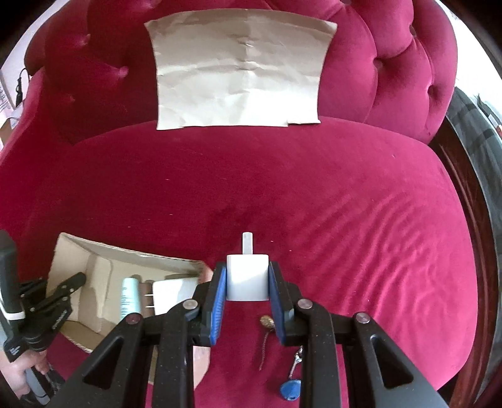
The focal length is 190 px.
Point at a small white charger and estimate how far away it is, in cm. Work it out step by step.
Location: (246, 269)
Edges: (247, 232), (247, 300)
Apparent size = 300 - 232 = 68 px
Physical size ≈ 4.4 cm
Depth = focal length * physical size / apparent size = 190 * 4.4 / 68 = 12.3 cm
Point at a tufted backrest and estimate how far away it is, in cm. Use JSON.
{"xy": [379, 92], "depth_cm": 27.4}
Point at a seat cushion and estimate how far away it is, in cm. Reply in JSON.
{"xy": [356, 208], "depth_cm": 23.7}
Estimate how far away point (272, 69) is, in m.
0.268
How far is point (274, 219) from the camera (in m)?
0.234
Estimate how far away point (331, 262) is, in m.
0.209
